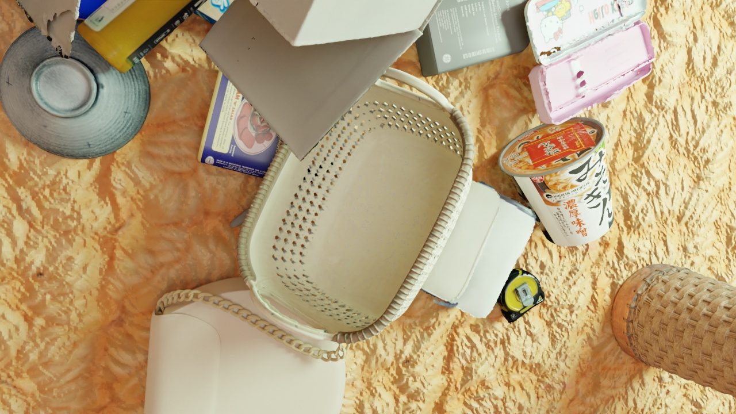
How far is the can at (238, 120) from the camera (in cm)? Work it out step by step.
Endpoints: (223, 74), (201, 162)
Actual span ≈ 9.5 cm
Span in pixels = √((223 - 201)² + (162 - 74)²) = 91 px
Focal length ≈ 530 px
Distance from the camera = focal length × actual span / span in pixels = 530 × 9.5 / 91 = 55.3 cm
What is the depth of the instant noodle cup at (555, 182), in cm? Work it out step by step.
Endpoints: (569, 119), (568, 246)
Actual span ≈ 15.6 cm
Span in pixels = √((569 - 568)² + (246 - 119)²) = 127 px
Distance from the camera = focal length × actual span / span in pixels = 530 × 15.6 / 127 = 65.1 cm
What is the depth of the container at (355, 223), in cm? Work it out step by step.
Endpoints: (419, 79), (292, 334)
Actual span ≈ 28.3 cm
Span in pixels = √((419 - 292)² + (334 - 79)²) = 285 px
Distance from the camera = focal length × actual span / span in pixels = 530 × 28.3 / 285 = 52.6 cm
